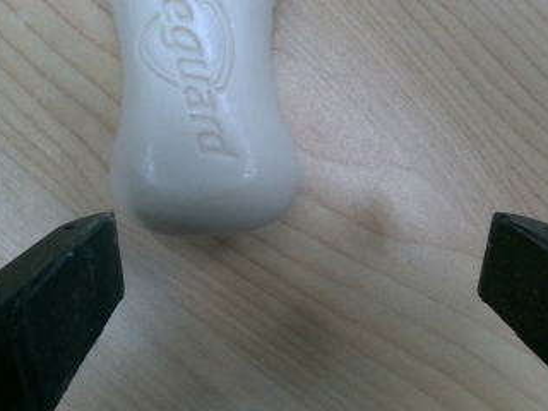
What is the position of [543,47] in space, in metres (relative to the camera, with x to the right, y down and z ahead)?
(0.088, -0.052, 0.122)

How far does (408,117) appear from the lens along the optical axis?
0.399ft

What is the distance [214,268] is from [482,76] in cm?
10.8

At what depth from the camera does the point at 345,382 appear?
0.425ft

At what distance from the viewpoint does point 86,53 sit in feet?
0.37

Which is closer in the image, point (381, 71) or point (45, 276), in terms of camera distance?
point (45, 276)

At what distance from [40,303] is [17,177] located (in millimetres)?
74

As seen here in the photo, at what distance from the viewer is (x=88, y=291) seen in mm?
75

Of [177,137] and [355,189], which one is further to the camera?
[355,189]

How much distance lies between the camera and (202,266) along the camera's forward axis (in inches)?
4.82

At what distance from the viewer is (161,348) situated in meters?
0.12

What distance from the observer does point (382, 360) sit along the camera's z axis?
130mm

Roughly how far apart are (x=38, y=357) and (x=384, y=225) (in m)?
0.10

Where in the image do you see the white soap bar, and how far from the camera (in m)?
[202,120], 0.088 m

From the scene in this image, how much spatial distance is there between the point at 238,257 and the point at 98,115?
0.06 m

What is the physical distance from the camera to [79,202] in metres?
0.12

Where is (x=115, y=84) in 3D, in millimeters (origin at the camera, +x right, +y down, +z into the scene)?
(-49, -38, 115)

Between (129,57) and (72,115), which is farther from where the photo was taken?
(72,115)
